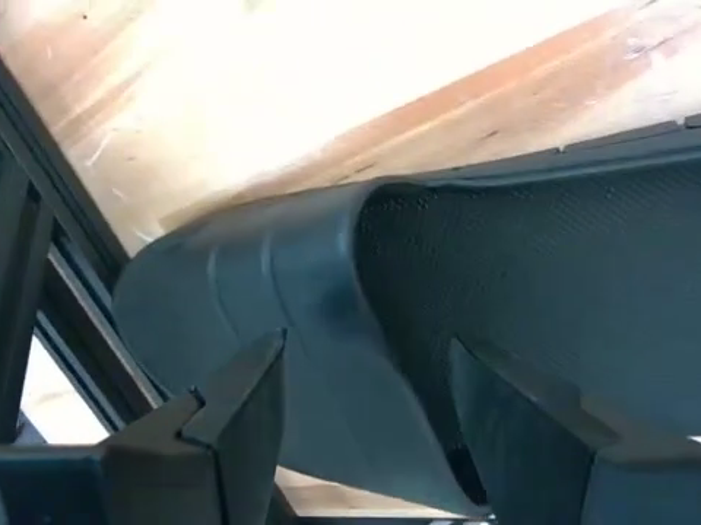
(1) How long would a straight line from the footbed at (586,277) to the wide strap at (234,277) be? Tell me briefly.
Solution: I'd say 99 millimetres.
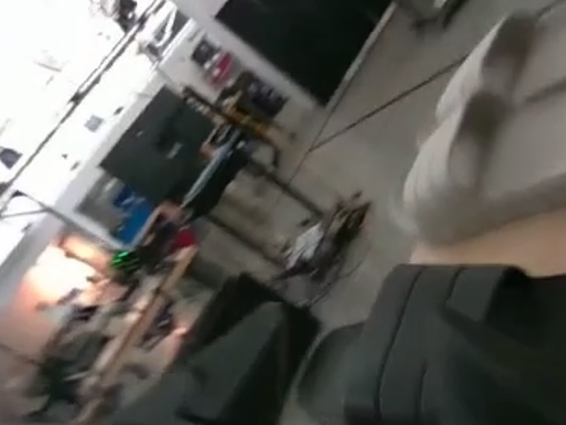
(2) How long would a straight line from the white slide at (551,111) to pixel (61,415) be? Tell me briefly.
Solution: I'd say 3089 millimetres.
